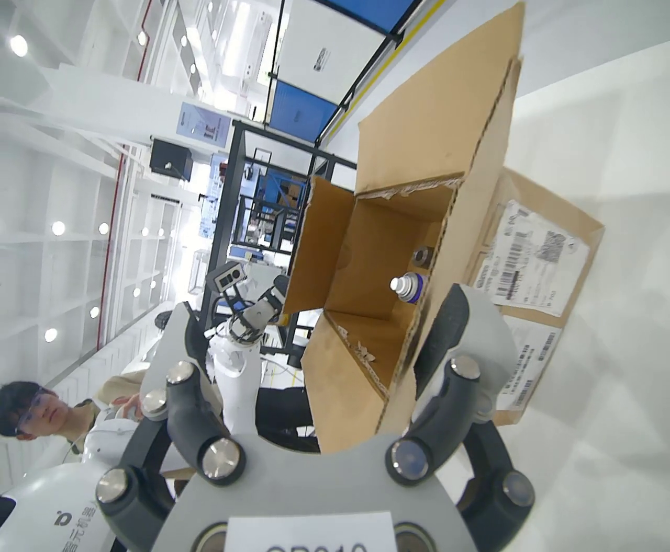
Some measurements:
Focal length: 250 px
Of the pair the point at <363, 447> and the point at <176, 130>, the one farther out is the point at <176, 130>.
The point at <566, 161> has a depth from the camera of 27 centimetres.
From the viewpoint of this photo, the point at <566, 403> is 24 centimetres away.
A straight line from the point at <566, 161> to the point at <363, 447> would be 39 centimetres long.
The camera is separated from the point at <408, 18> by 202 centimetres.
